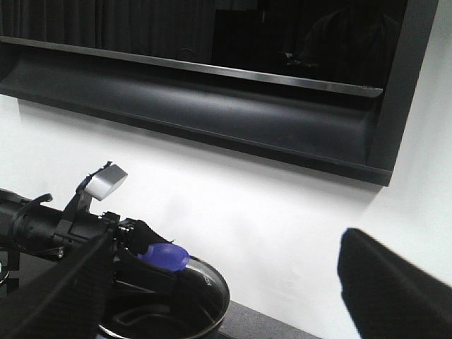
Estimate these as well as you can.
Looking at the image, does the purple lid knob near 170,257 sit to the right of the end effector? No
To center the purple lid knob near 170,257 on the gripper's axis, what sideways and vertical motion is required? Left 7.0 cm, down 19.5 cm
